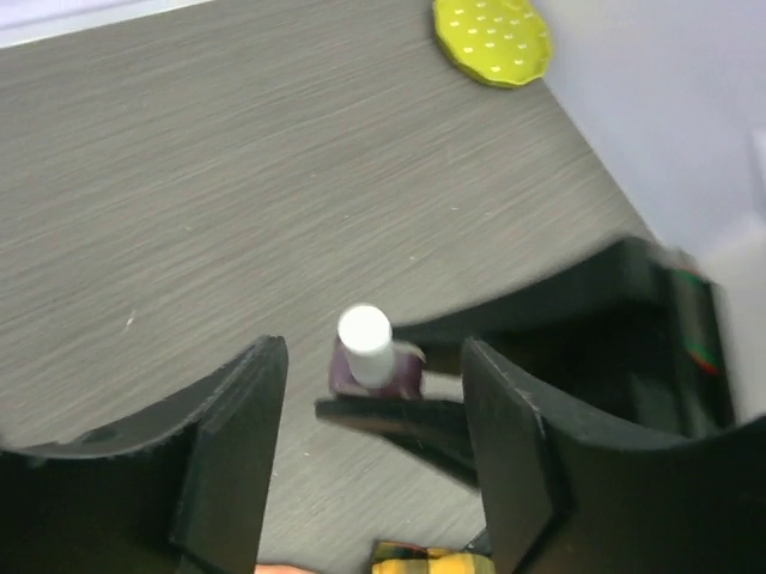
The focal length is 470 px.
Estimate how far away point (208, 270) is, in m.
0.49
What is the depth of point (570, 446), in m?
0.07
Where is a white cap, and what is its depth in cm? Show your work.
Position in the image: (365, 335)
Opposite edges: (346, 354), (392, 337)
Apparent size = sqrt((392 - 346)**2 + (354 - 337)**2) = 49 px
Real size ~ 1.5 cm
Depth = focal length * real size / apparent size = 470 * 1.5 / 49 = 14.4 cm
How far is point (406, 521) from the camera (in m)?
0.47
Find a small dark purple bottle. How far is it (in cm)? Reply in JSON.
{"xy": [371, 365], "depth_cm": 15.4}
